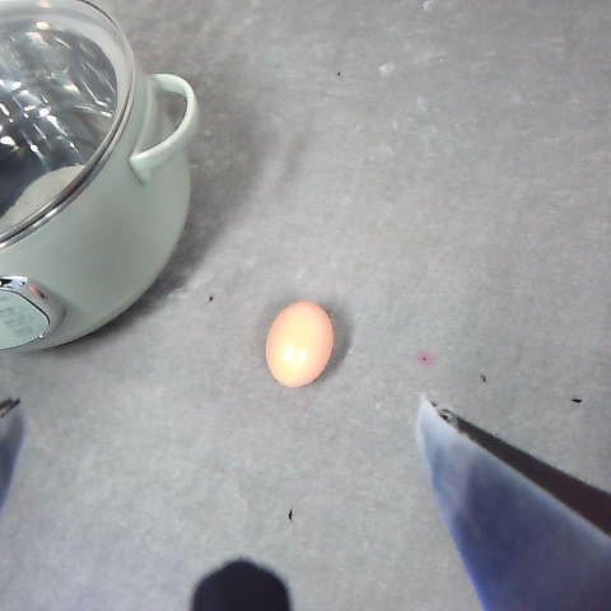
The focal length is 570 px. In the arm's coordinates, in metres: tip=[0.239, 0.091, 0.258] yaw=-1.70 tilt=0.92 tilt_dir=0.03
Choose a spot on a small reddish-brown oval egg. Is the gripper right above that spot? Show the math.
Small reddish-brown oval egg: at (299, 345)
Going straight down, the gripper lands at: (312, 553)
Gap right in the image ≈ 0.002 m
Gap up in the image ≈ 0.116 m
Image right, in the arm's axes = (cos(yaw), sin(yaw)) = (cos(-1.70), sin(-1.70)) = (-0.129, -0.992)
Image up, in the arm's axes = (-sin(yaw), cos(yaw)) = (0.992, -0.129)
Move = gap right × image right + gap up × image up = 0.002 × (-0.129, -0.992) + 0.116 × (0.992, -0.129) = (0.115, -0.017) m
Target = tip + move = (0.239, 0.091) + (0.115, -0.017) = (0.354, 0.074) m
Length of the move = √(0.115² + (-0.017)²) = 0.116 m
Lined up (within 0.02 m)? 0.116 ≥ 0.02, so no
